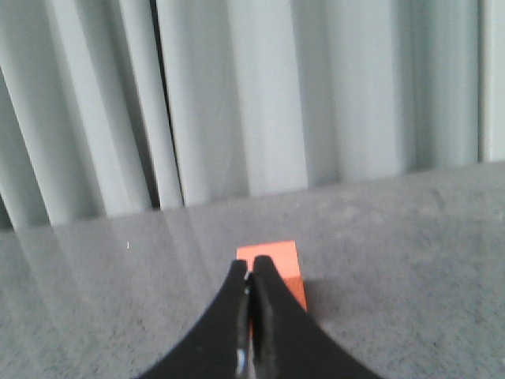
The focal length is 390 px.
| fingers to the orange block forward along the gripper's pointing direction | 8.9 inches |
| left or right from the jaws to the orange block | right |
